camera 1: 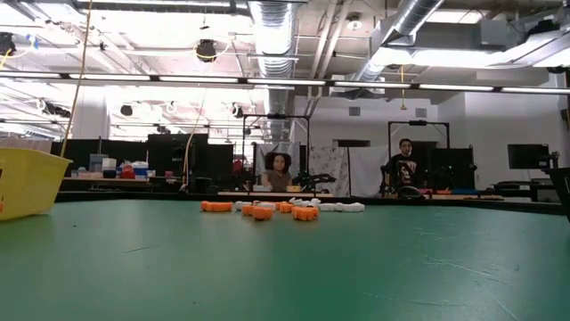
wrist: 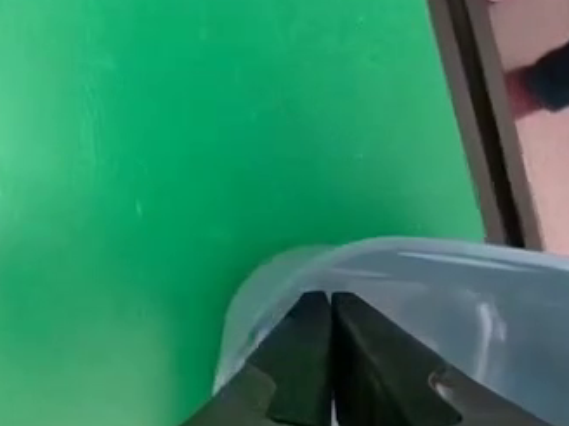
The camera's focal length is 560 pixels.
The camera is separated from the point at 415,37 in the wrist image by 7.5 inches.
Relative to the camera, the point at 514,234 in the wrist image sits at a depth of 8.3 inches.
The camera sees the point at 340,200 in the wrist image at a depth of 7.4 inches.
